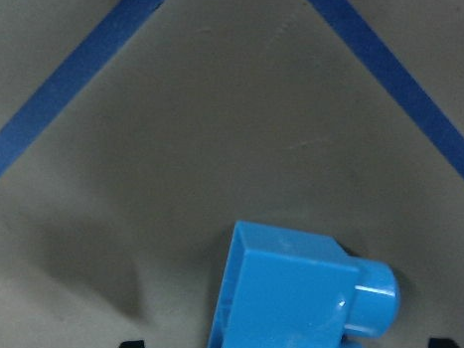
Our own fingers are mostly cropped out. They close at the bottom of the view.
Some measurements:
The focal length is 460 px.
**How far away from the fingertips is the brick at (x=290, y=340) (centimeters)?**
1.9 cm

